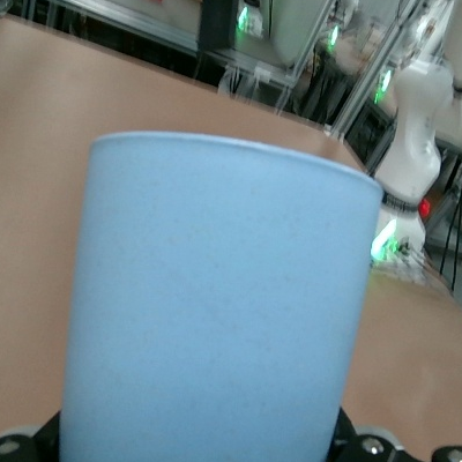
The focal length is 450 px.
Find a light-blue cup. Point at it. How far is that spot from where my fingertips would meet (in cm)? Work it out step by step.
Where the fingertips would meet: pixel (207, 392), depth ≈ 16.4 cm
Light-blue cup: pixel (223, 259), depth ≈ 12.6 cm
Forward = object depth - fingertip depth = 12.6 - 16.4 = -3.8 cm
Right of the fingertips ≈ 0.7 cm
Down from the fingertips ≈ -5.2 cm
Total distance = √(forward² + right² + down²) = √((-3.8)² + 0.7² + (-5.2)²) = 6.5 cm
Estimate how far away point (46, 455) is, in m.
0.108
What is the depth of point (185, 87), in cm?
142.3
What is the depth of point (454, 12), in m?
0.740
